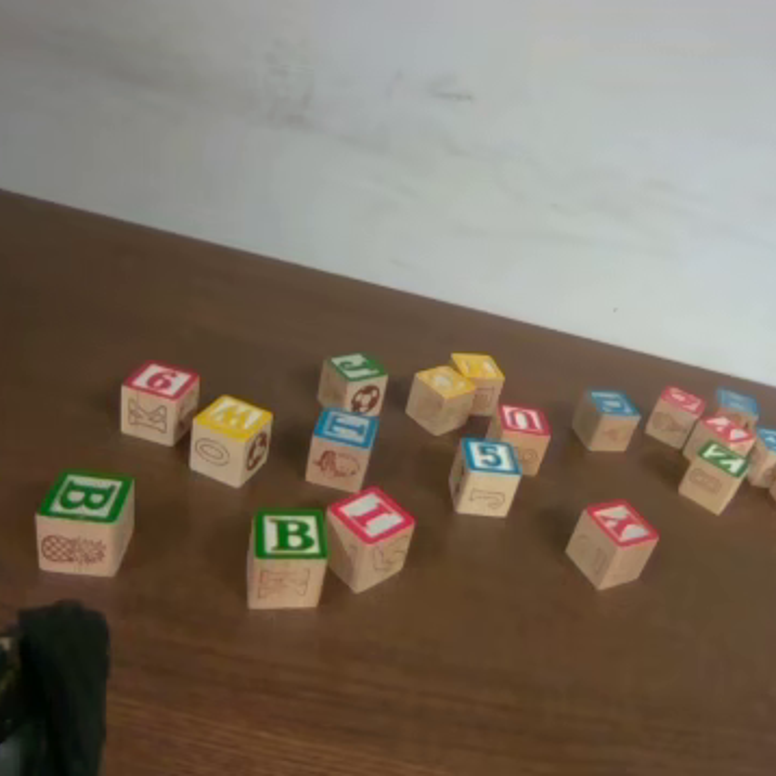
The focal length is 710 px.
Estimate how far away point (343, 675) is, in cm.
28.1
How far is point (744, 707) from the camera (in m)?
0.318
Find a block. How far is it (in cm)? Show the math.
Position in the image: (85, 519)
Edge pixels: (78, 574), (89, 473)
Apparent size = √((89 − 78)² + (574 − 473)²) = 102 px
Real size ≈ 4.1 cm
Distance = focal length × real size ÷ apparent size = 710 × 4.1 ÷ 102 = 28.5 cm
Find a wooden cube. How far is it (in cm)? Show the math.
Position in the image: (161, 386)
Edge pixels: (148, 438), (168, 364)
Apparent size = √((168 − 148)² + (438 − 364)²) = 77 px
Real size ≈ 4.0 cm
Distance = focal length × real size ÷ apparent size = 710 × 4.0 ÷ 77 = 36.9 cm
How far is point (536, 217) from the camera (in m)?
0.586
